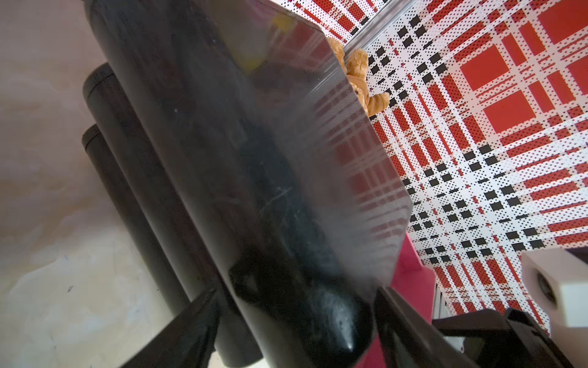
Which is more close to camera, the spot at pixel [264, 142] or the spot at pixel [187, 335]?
spot at pixel [187, 335]
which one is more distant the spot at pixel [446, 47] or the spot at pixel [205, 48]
spot at pixel [446, 47]
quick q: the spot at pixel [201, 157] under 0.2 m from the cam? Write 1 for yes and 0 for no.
1
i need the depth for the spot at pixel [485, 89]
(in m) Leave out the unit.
0.510
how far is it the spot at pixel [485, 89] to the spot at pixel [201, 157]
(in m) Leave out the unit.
0.692
